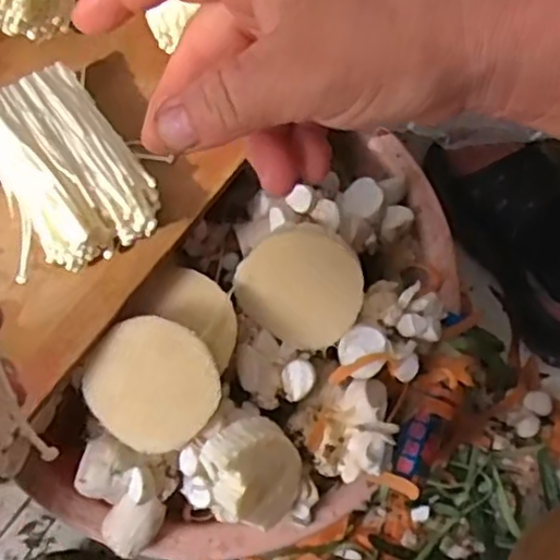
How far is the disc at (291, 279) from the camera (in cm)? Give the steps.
Opposite edges: (233, 285), (364, 285)
True size ≈ 8.9 cm
Size in pixels = 364 − 233 = 131 px
Focal length ≈ 730 px
Depth = focal length × true size ÷ size in pixels = 730 × 8.9 ÷ 131 = 49.6 cm
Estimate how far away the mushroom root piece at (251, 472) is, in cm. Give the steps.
Opposite edges: (258, 416), (258, 527)
True size ≈ 7.5 cm
Size in pixels = 527 − 416 = 111 px
Depth = focal length × true size ÷ size in pixels = 730 × 7.5 ÷ 111 = 49.3 cm
